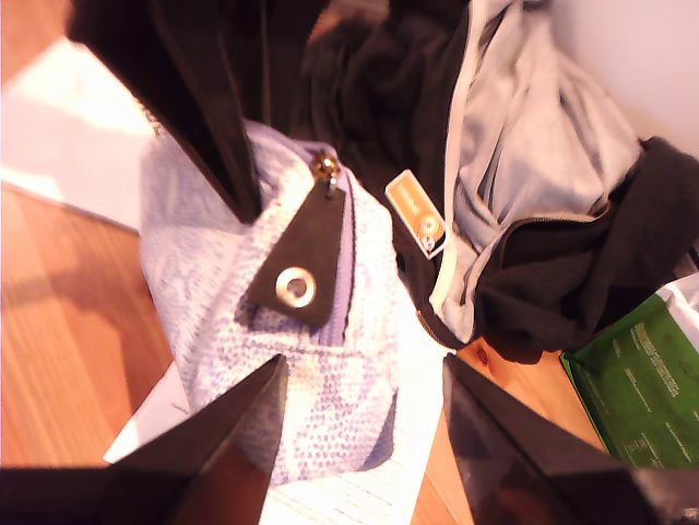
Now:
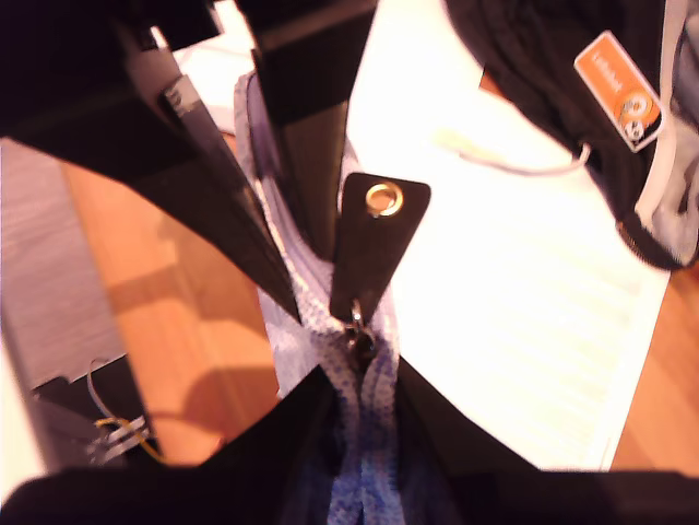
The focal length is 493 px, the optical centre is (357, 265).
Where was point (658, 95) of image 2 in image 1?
[443, 218]
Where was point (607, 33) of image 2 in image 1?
[408, 171]
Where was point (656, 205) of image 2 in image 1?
[444, 298]
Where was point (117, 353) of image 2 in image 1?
out of view
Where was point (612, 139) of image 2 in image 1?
[412, 247]
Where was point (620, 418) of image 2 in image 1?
[421, 468]
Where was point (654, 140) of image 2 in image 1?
[441, 251]
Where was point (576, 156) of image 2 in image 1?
hidden
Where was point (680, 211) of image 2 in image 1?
[461, 303]
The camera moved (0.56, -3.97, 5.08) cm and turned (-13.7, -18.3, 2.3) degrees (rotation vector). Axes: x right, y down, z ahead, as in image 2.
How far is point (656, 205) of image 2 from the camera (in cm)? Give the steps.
Match in image 1: (444, 298)
Lens distortion: small
Without the rotation = (444, 298) rotated by (13.7, 18.3, -2.3) degrees = (625, 167)
Shift in y = 167 - 205 = -38 px
Pixels from centre = 167 - 265 = -98 px
Depth = (focal length · move down - pixels from centre · move ahead) / shift = (493 · (-3.97) - (-98) · 5.08) / (-38) = (-1957.21 - (-497.84)) / (-38) = -1459.37 / (-38) = 38.4 cm
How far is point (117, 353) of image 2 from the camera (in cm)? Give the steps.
Match in image 1: out of view, so can't triangulate
Depth ≈ 104.6 cm
